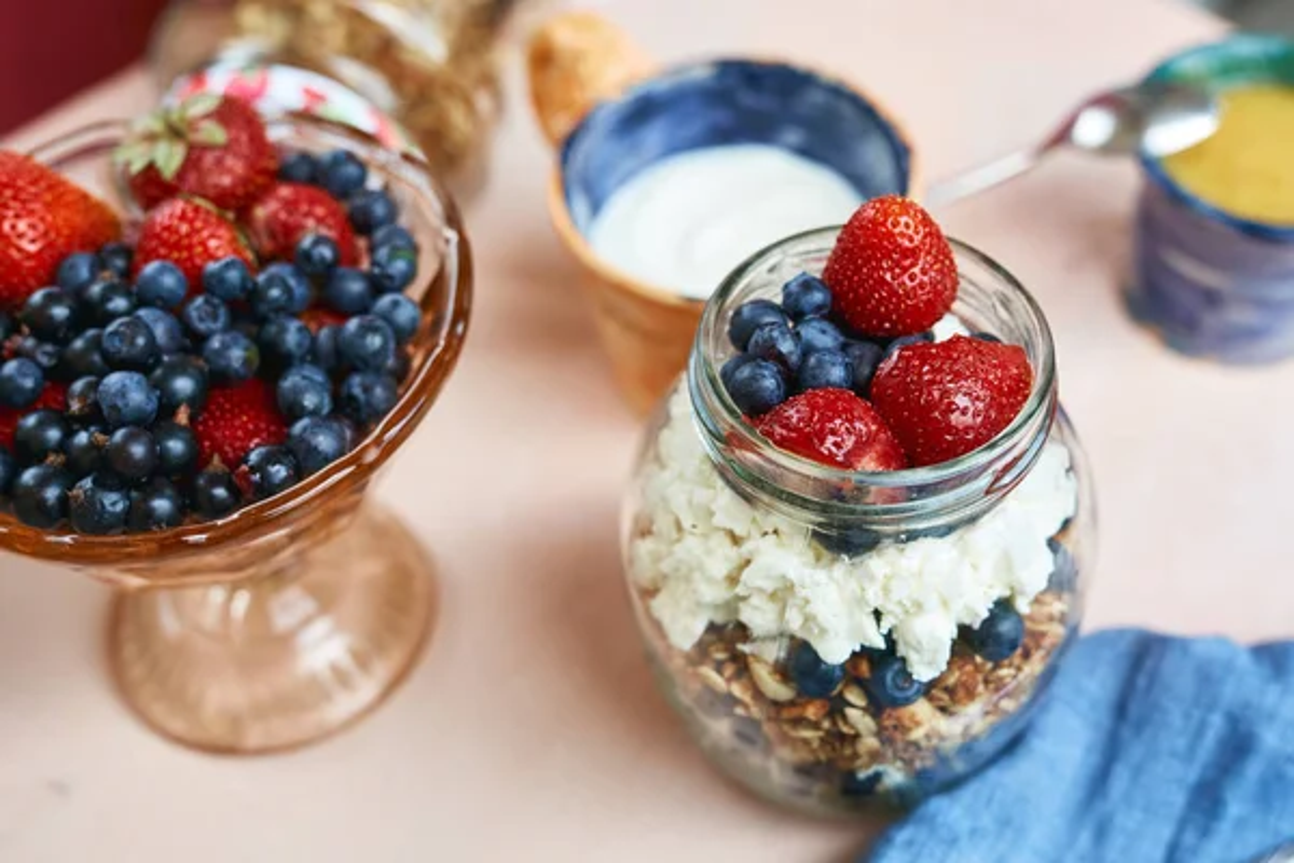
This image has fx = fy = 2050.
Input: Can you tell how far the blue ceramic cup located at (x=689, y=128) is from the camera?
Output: 22.5 inches
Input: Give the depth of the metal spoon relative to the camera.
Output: 22.6 inches
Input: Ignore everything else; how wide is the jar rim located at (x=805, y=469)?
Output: 2.9 inches
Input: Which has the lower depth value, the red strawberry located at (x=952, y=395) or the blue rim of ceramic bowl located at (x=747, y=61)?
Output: The red strawberry
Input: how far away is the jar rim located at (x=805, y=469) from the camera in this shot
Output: 15.8 inches
